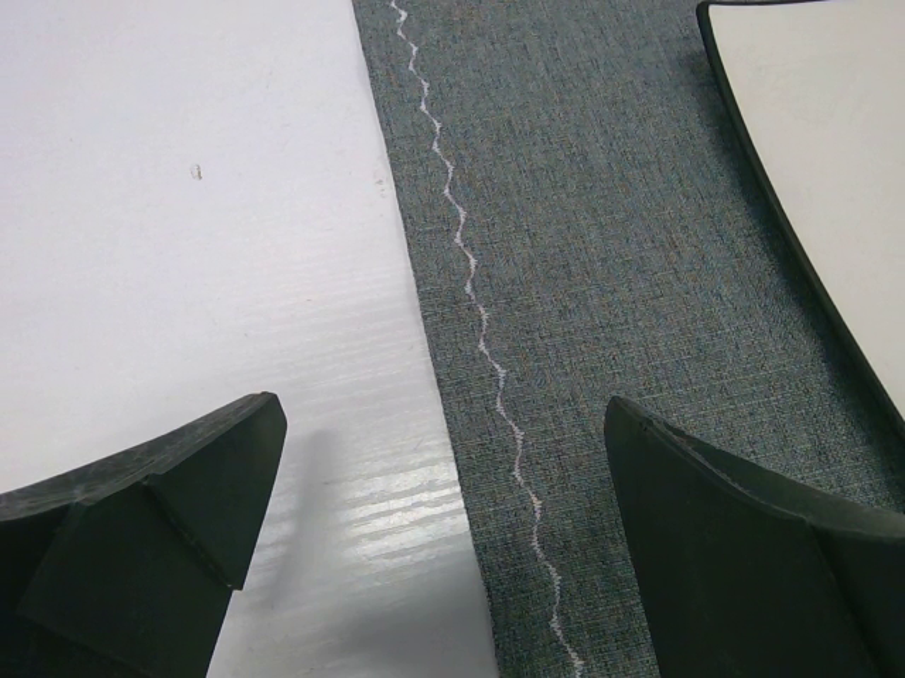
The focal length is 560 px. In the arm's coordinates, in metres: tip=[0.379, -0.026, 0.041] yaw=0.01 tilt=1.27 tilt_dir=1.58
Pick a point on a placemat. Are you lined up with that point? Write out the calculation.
Placemat: pixel (601, 254)
Going straight down, the gripper lands at: (444, 430)
Offset right in the picture ≈ 0.056 m
Offset up in the picture ≈ 0.065 m
Picture right, in the arm's axes = (cos(yaw), sin(yaw)) = (cos(0.01), sin(0.01)) = (1.000, 0.010)
Picture up, in the arm's axes = (-sin(yaw), cos(yaw)) = (-0.010, 1.000)
Move = offset right · picture right + offset up · picture up = 0.056 · (1.000, 0.010) + 0.065 · (-0.010, 1.000) = (0.055, 0.066) m
Goal = tip + move = (0.379, -0.026) + (0.055, 0.066) = (0.434, 0.040) m
Distance to move = √(0.055² + 0.066²) = 0.086 m
Lined up (within 0.02 m)? 0.086 ≥ 0.02, so no
